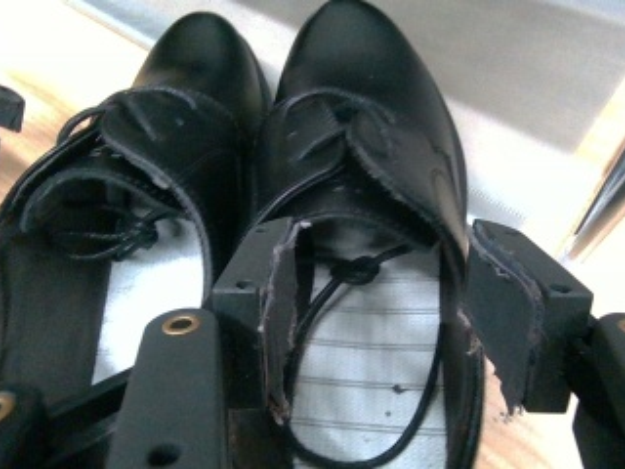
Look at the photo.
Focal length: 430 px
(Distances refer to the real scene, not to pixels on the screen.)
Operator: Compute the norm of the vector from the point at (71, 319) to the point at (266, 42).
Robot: 0.238 metres
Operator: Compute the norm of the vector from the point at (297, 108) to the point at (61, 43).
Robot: 0.295 metres
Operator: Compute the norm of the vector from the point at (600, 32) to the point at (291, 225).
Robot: 0.322 metres
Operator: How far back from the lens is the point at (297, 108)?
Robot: 0.167 metres
